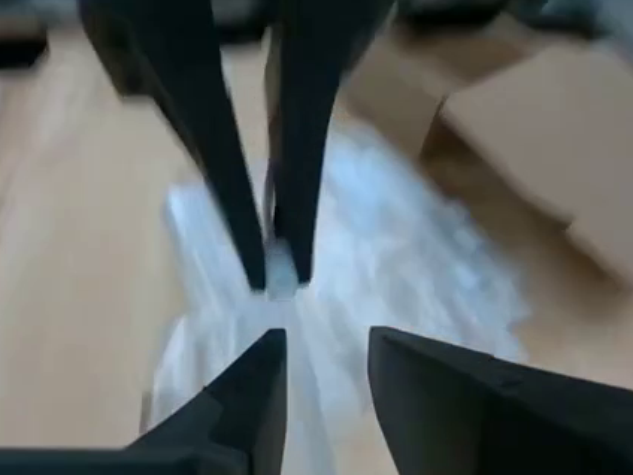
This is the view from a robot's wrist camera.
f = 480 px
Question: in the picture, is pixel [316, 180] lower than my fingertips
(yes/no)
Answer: No

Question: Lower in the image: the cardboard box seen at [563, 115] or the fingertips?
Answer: The fingertips

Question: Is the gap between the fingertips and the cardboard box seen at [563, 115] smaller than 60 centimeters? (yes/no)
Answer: Yes

